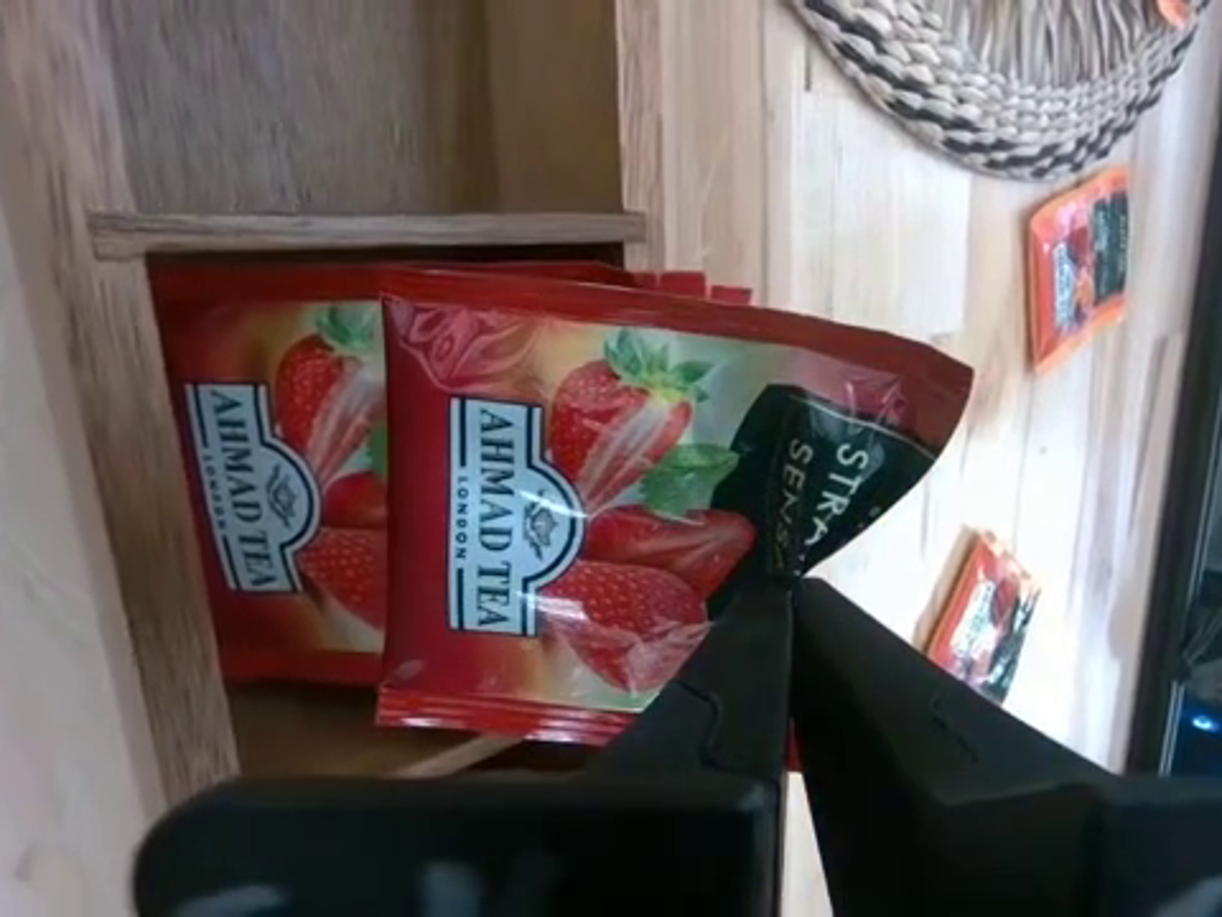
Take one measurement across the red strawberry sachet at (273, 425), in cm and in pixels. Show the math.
True size ~ 5.9 cm
Edge pixels: (265, 268), (286, 677)
Size in pixels = sqrt((286 - 265)**2 + (677 - 268)**2) = 410 px
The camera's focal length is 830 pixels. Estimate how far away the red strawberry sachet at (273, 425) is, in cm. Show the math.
Depth = focal length * true size / size in pixels = 830 * 5.9 / 410 = 11.9 cm
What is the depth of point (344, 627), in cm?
12.0
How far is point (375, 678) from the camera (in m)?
0.123
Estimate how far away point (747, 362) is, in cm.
10.9
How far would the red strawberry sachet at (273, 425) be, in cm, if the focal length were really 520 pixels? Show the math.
Depth = focal length * true size / size in pixels = 520 * 5.9 / 410 = 7.5 cm
